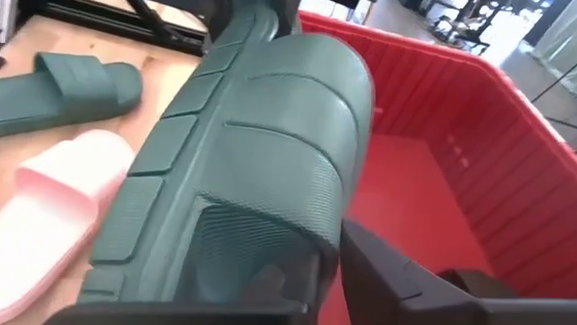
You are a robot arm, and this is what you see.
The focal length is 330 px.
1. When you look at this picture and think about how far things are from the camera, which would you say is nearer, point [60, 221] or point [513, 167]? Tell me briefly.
Closer: point [60, 221]
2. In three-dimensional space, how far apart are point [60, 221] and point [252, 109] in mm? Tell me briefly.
I'd say 349 mm.
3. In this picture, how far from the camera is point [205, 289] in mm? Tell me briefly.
About 96 mm from the camera.
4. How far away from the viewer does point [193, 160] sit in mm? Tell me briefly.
I'd say 105 mm.
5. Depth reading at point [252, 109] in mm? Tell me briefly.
It's roughly 117 mm from the lens.
